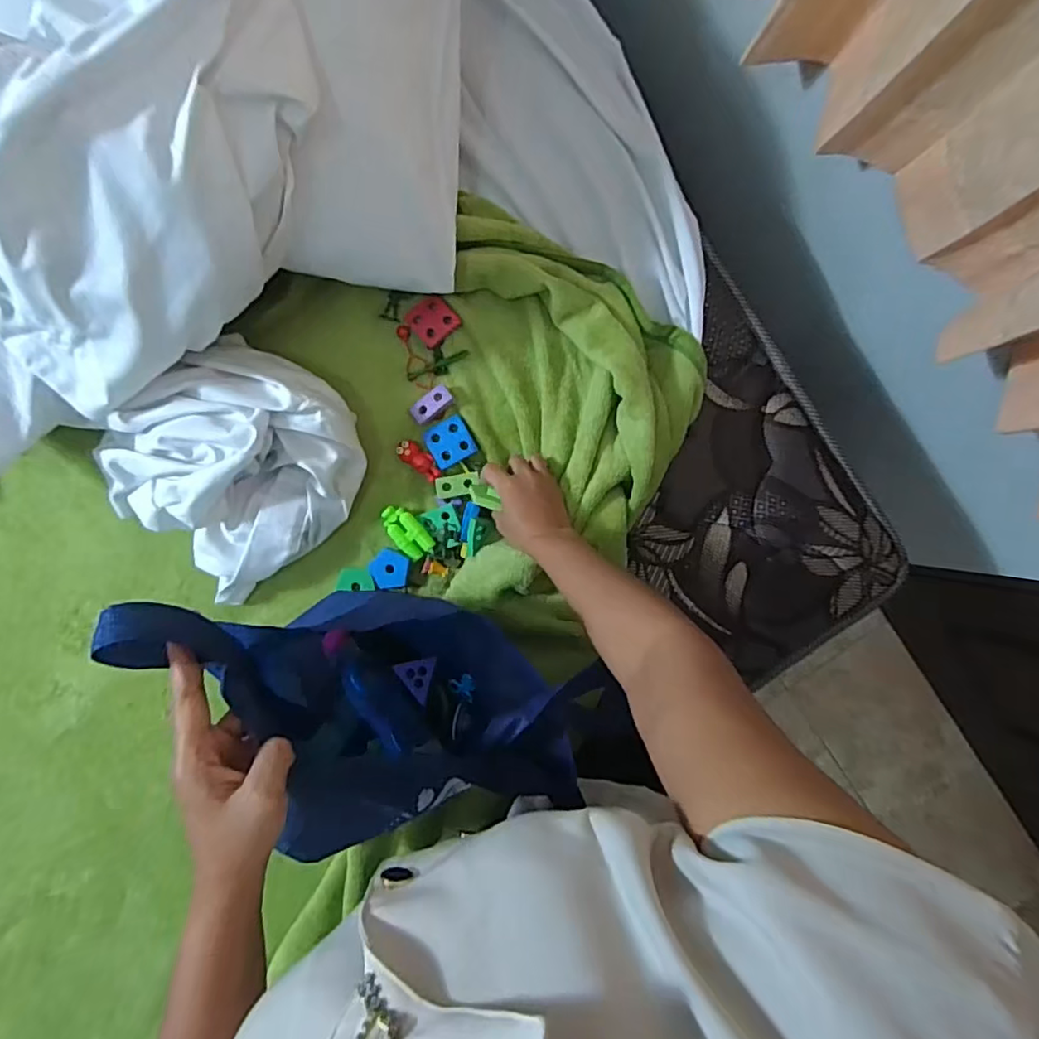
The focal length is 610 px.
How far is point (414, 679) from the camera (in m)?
0.665
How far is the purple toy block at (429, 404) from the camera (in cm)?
72.6
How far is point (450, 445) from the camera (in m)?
0.725
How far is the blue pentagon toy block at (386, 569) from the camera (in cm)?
73.4
